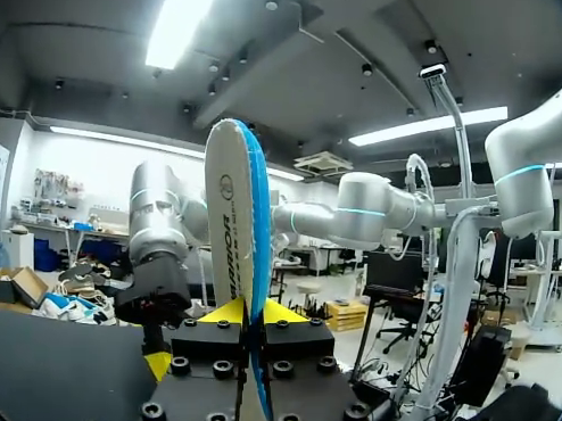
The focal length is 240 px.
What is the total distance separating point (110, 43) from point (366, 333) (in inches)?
169.03

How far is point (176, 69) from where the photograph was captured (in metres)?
2.947

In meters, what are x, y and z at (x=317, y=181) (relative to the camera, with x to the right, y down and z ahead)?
(0.995, -0.774, 6.375)

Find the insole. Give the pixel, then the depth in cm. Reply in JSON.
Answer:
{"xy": [232, 212], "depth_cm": 10.3}

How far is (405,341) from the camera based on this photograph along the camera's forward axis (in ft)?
6.710

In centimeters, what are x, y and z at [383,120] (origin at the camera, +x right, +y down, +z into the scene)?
(203.2, -173.4, 414.7)

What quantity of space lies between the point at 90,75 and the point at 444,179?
23.807 feet

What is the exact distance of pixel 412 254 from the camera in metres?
1.299

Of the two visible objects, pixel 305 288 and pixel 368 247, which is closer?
pixel 368 247

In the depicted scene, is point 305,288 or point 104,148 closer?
point 305,288

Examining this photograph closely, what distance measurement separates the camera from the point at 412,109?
11.675ft

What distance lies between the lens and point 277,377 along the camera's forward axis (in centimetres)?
6.3

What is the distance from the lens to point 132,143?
13.110ft

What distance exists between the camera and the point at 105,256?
319.8 cm

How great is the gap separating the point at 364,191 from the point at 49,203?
16.141ft

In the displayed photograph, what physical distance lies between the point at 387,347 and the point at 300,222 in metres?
2.080

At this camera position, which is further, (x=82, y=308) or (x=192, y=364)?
(x=82, y=308)

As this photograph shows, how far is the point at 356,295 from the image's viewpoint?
3.875m
